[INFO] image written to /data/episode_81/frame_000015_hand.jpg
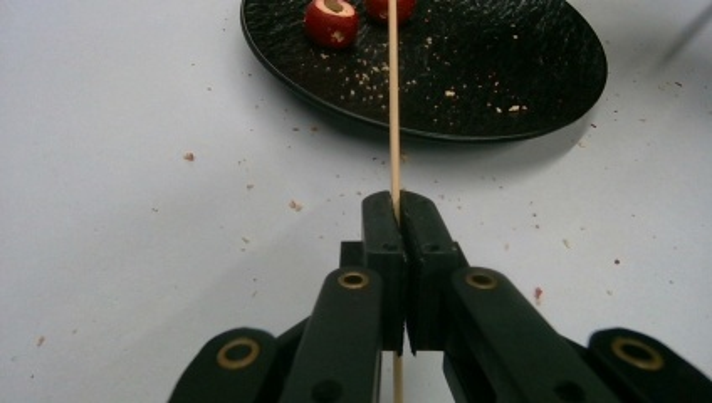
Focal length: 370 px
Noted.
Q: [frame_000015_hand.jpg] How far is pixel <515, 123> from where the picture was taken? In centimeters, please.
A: 16.8 cm.
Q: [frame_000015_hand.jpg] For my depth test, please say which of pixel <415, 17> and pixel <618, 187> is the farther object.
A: Pixel <415, 17>.
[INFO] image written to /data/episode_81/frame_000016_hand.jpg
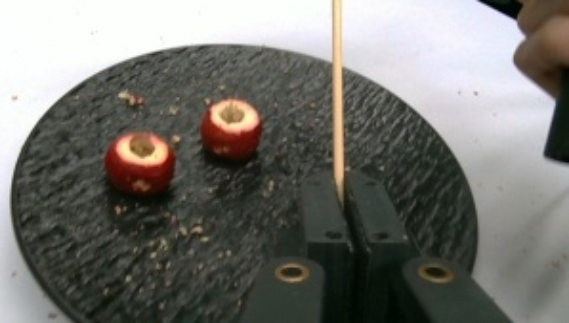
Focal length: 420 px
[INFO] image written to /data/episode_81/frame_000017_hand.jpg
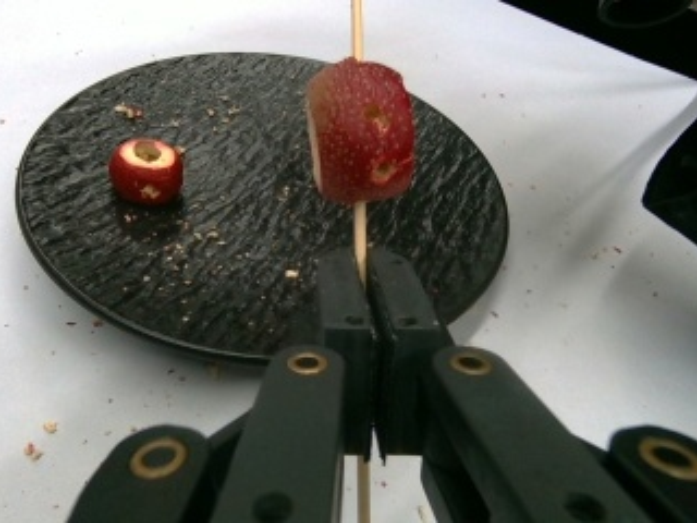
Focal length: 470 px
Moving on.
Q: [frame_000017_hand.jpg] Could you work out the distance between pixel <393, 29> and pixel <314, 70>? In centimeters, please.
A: 15.5 cm.
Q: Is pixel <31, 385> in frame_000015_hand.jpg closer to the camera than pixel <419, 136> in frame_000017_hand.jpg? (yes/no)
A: Yes.
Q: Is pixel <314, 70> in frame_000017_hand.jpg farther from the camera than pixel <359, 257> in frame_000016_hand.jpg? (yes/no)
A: Yes.
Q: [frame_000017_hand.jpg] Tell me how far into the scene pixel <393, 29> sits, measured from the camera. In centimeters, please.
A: 39.9 cm.
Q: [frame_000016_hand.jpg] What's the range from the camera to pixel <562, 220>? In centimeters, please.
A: 23.4 cm.
